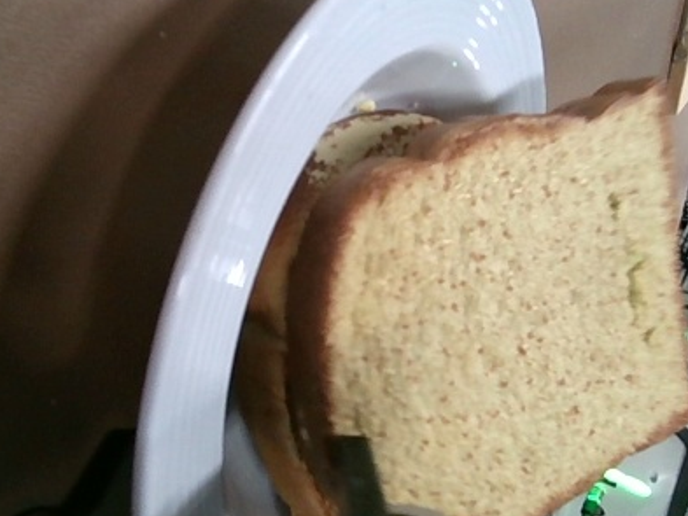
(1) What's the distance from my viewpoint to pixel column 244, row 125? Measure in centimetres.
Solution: 11.5
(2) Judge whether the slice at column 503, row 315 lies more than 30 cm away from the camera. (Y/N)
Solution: N
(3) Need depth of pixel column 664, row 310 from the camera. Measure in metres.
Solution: 0.234
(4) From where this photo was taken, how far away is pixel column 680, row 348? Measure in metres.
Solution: 0.243
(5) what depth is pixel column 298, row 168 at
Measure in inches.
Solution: 5.4
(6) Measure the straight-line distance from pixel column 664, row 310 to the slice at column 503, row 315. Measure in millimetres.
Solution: 77
